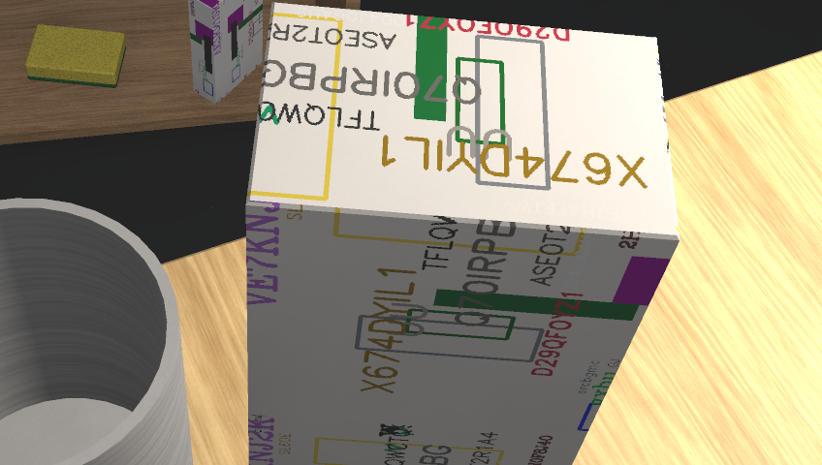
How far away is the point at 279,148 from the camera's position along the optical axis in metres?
0.282

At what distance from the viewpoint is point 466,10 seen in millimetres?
1814

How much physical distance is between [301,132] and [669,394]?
8.19 inches

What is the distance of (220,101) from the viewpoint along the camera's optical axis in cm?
164.8

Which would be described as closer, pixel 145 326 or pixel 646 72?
pixel 646 72

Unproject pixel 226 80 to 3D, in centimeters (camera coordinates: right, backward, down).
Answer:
(-23.8, -163.3, -19.5)

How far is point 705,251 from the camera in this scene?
47.8 centimetres

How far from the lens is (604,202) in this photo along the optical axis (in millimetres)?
283

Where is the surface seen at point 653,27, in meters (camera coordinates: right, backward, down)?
(0.351, -1.831, -0.296)

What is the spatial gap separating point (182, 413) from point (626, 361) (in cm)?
17.7

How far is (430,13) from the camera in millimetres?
1803

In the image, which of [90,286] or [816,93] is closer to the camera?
[90,286]

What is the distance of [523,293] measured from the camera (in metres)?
0.299

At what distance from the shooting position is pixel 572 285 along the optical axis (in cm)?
29.6

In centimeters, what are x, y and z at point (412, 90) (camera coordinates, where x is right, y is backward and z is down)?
(0.0, -29.6, -3.3)

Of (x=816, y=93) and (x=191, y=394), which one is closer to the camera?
(x=191, y=394)

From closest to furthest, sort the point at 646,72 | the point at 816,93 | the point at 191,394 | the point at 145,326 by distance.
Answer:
the point at 646,72 → the point at 145,326 → the point at 191,394 → the point at 816,93

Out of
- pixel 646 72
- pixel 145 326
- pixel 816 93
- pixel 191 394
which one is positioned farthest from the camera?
pixel 816 93

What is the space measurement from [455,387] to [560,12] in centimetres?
154.8

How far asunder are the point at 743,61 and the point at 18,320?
1.580 m

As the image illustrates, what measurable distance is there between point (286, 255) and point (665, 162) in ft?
0.293

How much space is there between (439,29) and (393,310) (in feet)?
0.227

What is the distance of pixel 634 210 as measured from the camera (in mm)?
282
